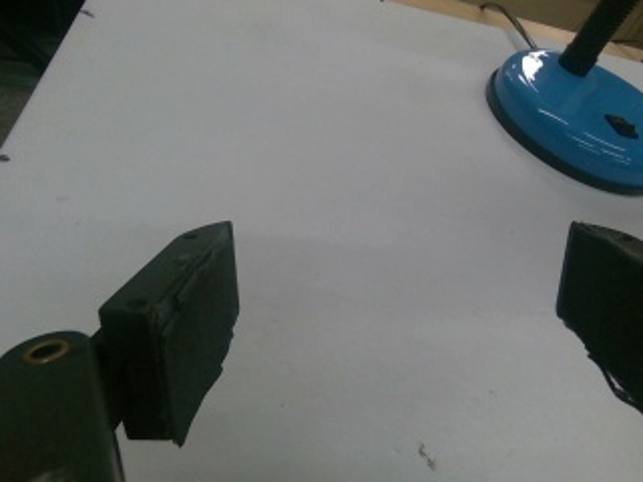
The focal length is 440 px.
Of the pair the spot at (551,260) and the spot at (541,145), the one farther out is the spot at (541,145).
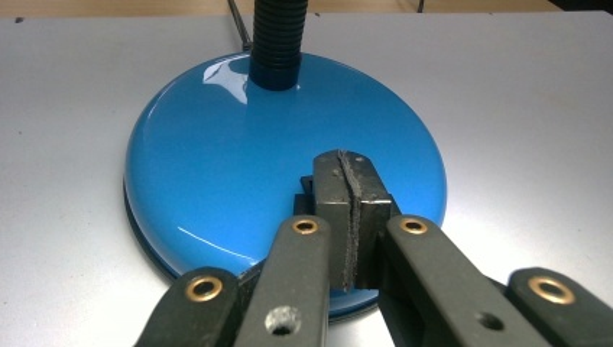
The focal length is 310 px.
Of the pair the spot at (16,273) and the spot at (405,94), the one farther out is the spot at (405,94).
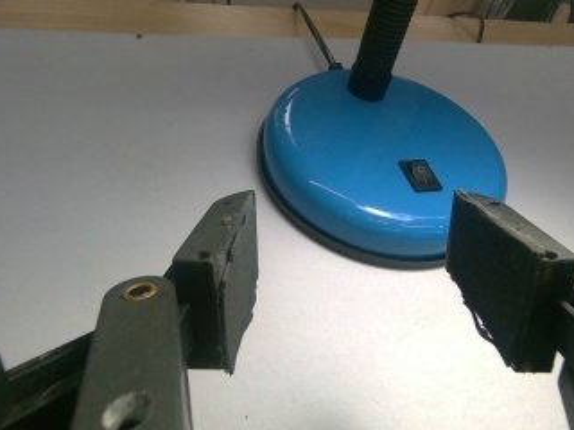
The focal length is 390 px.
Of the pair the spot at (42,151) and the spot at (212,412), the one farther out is the spot at (42,151).
